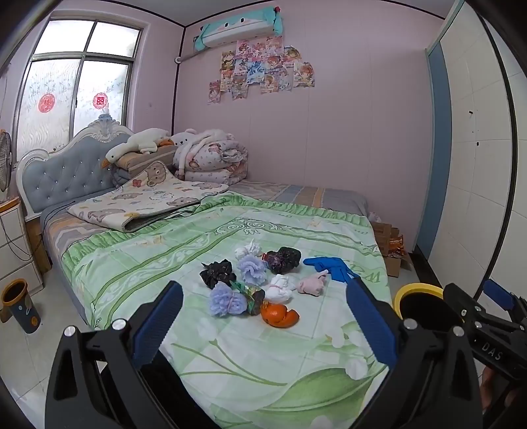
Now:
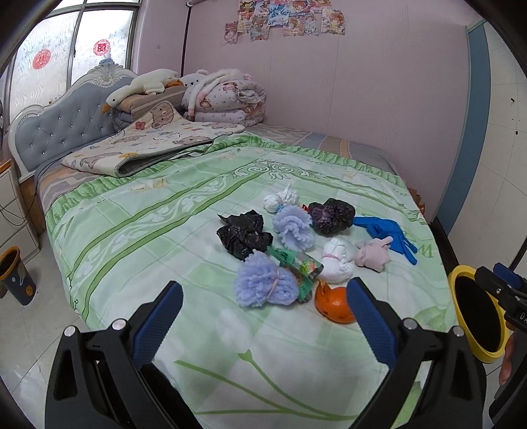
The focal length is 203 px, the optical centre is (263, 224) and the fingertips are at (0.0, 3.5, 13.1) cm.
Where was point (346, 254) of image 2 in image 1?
[288, 285]
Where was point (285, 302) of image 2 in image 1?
[238, 311]
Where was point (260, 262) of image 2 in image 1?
[221, 287]
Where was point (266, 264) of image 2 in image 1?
[224, 288]
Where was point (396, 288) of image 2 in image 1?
[329, 307]
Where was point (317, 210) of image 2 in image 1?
[271, 256]
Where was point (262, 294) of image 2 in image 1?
[223, 307]
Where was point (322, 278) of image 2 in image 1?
[266, 299]
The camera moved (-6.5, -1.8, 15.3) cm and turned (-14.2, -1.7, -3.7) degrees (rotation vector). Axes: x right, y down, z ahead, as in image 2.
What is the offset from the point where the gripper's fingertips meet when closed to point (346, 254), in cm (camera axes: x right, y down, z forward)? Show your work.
Same point in image 1: (288, 285)
Lens distortion: too large to triangulate
Depth ≈ 29.8 cm
Right of the camera ≈ 13.1 cm
Down from the camera ≈ 4.7 cm
From the fingertips = (right, down, depth) - fingertips = (13.1, 4.7, 29.8) - (0.0, 3.5, 13.1) = (13.1, 1.2, 16.7) cm
Would the fingertips close on that exact spot? no
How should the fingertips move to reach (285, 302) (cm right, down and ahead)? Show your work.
Same point in image 1: (238, 311)
Lens distortion: too large to triangulate
Depth ≈ 20.6 cm
Right of the camera ≈ 2.3 cm
Down from the camera ≈ 8.3 cm
From the fingertips = (right, down, depth) - fingertips = (2.3, 8.3, 20.6) - (0.0, 3.5, 13.1) = (2.3, 4.8, 7.5) cm
Would the fingertips close on that exact spot? no
